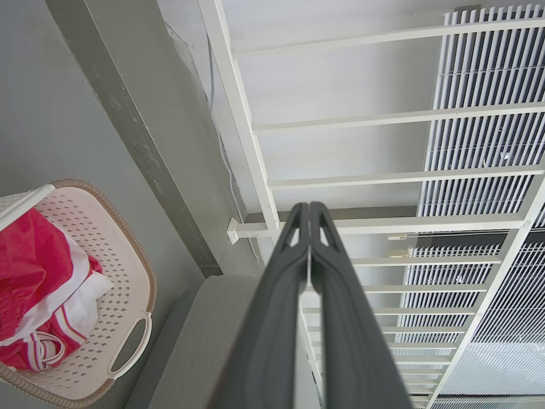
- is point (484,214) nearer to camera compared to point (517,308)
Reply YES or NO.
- YES
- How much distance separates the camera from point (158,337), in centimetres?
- 70.6 centimeters
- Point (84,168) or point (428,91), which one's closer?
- point (84,168)
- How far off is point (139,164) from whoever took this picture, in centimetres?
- 70.1 centimeters
